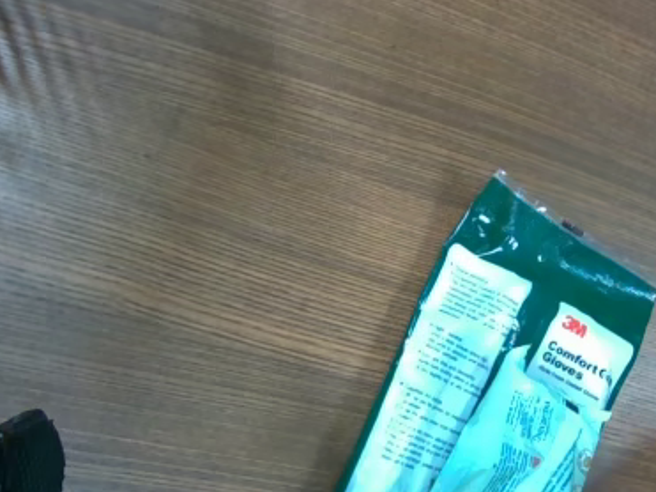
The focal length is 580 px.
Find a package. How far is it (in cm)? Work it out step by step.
Location: (462, 482)
Edge pixels: (396, 358), (594, 447)
Size in pixels = sqrt((594 - 396)^2 + (447 - 358)^2) = 217 px
Actual size ≈ 11.6 cm
Distance = focal length * actual size / size in pixels = 580 * 11.6 / 217 = 31.0 cm
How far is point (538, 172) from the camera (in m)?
0.335
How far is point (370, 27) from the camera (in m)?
0.312
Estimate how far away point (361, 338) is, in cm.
30.0
